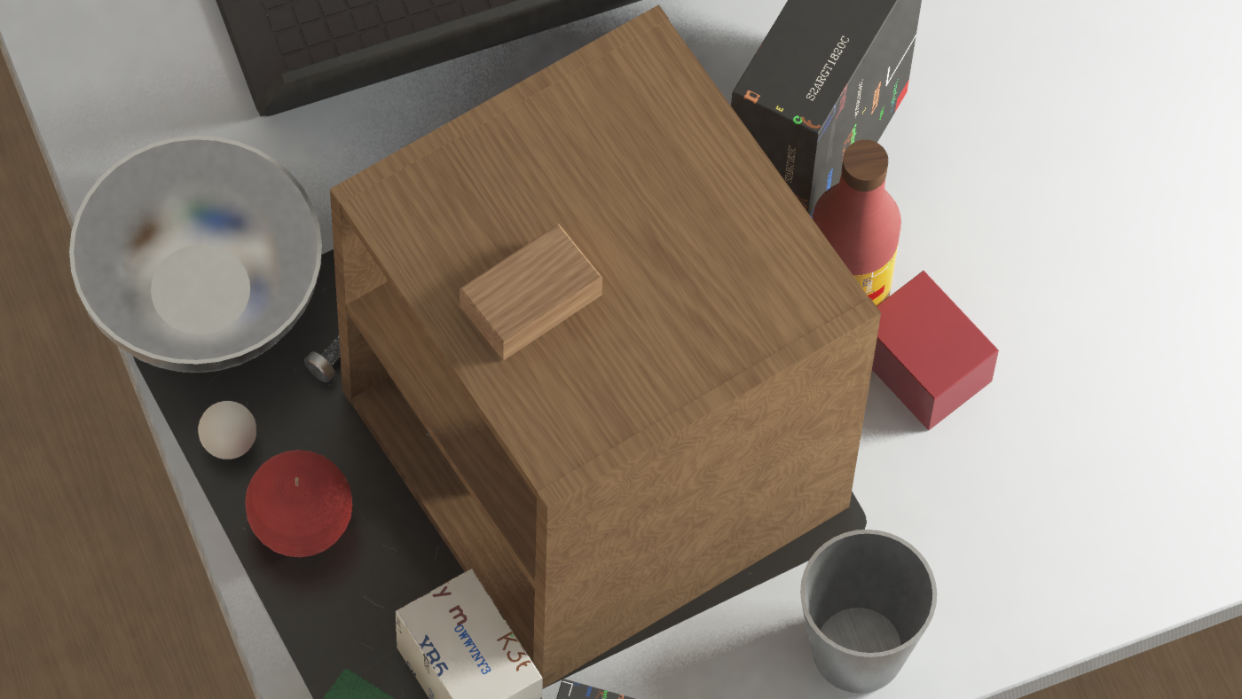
<question>What distance is the spot at pixel (834, 456) from the camera at? Answer in a sentence.</question>
<answer>The spot at pixel (834, 456) has a depth from the camera of 3.52 m.</answer>
<question>How far does the box at (931, 351) sit from the block at (530, 292)? Answer in a sentence.</question>
<answer>distance from the block at (530, 292) to the box at (931, 351) is roughly 0.41 m</answer>
<question>Looking at this photo, what's the depth of the block at (530, 292)? Answer in a sentence.</question>
<answer>Measured from the camera, the block at (530, 292) is 3.31 m away.</answer>
<question>Need the camera-distance difference: the spot at pixel (62, 237) minus the cup at (866, 607). Answer in a sentence.</question>
<answer>Relative to the camera, the spot at pixel (62, 237) is deeper than the cup at (866, 607) by 0.87 m.</answer>
<question>Is the bowl at (196, 253) further away from the camera than the spot at pixel (95, 474)? Answer yes or no.</question>
<answer>no</answer>
<question>Find the distance between the box at (931, 351) and the camera. Answer in a sentence.</question>
<answer>The photo places the box at (931, 351) at a depth of 3.62 m.</answer>
<question>how far away is the spot at pixel (431, 19) from the camera in this shot
Answer in a sentence.</question>
<answer>The spot at pixel (431, 19) sits 3.76 m from the camera.</answer>
